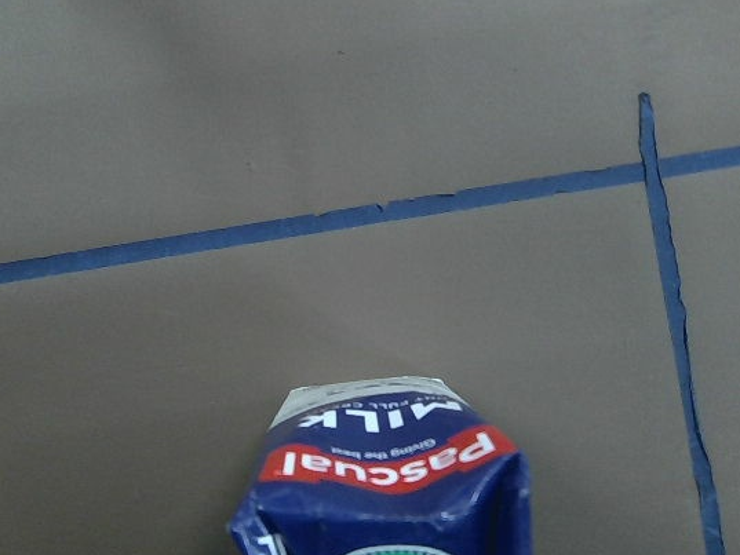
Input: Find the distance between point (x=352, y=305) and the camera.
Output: About 314 mm.
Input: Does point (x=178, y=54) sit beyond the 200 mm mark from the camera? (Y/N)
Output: Y.
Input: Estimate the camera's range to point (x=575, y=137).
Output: About 321 mm.
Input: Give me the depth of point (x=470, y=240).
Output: About 317 mm.
